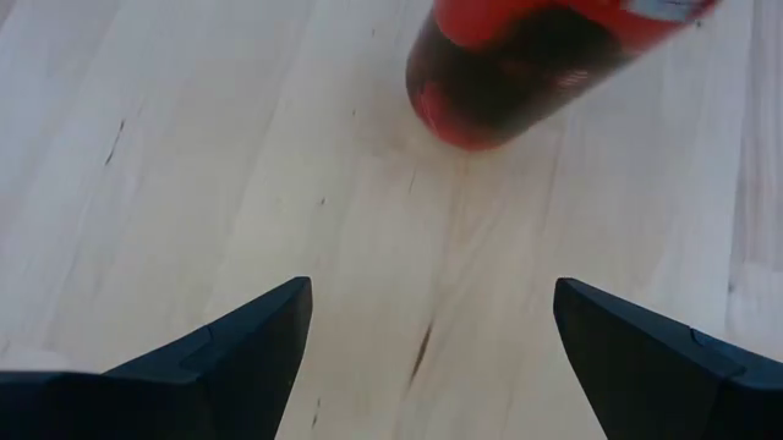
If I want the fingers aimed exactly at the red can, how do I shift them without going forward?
25 millimeters to the right, 63 millimeters up.
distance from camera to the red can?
Approximately 120 millimeters.
